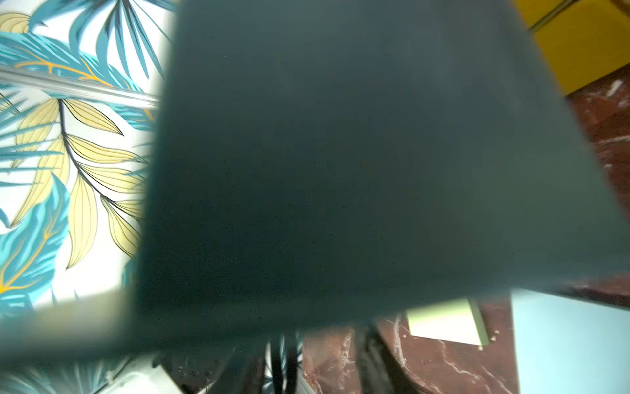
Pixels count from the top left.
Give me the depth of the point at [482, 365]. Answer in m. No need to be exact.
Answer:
Around 0.18 m.
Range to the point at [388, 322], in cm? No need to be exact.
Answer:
Around 29 cm.
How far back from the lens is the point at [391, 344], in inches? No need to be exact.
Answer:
Around 11 in.
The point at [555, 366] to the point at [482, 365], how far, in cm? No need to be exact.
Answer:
Around 6 cm.
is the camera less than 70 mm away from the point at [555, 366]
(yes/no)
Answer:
No.
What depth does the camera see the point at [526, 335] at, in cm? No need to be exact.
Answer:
Around 15 cm.
